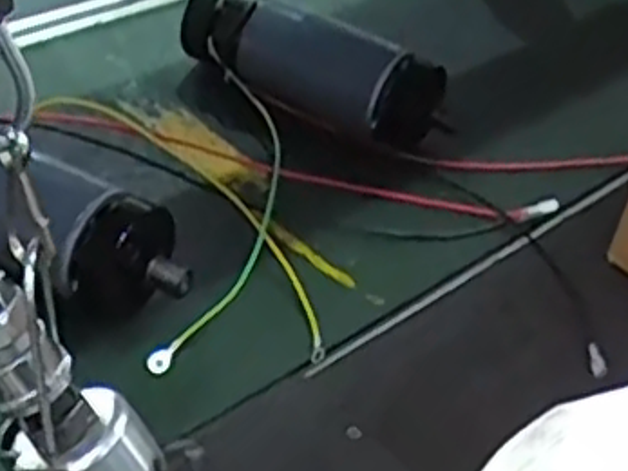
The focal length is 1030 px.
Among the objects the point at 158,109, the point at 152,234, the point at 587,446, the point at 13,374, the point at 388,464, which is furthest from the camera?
the point at 158,109

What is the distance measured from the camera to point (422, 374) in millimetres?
614

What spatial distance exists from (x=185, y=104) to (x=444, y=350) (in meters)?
0.325

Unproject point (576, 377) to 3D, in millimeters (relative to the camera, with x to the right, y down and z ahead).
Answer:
(159, 86, 625)

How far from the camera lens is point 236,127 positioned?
81.2cm

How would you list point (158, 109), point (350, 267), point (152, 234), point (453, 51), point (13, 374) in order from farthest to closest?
point (453, 51) > point (158, 109) > point (350, 267) > point (152, 234) > point (13, 374)

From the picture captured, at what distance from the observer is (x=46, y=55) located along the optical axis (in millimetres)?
854

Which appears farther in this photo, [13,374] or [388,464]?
[388,464]

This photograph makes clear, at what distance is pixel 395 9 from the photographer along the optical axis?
1.097 m

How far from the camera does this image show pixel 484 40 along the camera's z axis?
1.030m

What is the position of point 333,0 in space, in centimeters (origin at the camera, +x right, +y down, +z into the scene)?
(2.1, -25.2, 110.9)

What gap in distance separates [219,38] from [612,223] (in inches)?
13.48

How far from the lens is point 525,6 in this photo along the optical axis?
1.194m

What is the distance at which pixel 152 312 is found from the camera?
609 millimetres

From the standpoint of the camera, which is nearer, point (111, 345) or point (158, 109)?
point (111, 345)

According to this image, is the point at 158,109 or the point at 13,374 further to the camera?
the point at 158,109

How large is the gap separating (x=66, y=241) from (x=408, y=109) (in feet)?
1.003

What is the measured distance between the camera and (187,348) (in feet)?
1.946

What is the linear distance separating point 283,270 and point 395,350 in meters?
0.090

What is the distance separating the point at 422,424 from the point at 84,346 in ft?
0.647

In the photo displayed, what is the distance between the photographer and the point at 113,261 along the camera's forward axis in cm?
59.2

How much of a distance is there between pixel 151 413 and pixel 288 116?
1.056ft

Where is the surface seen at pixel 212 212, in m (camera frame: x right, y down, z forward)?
(-0.066, -0.015, 0.673)
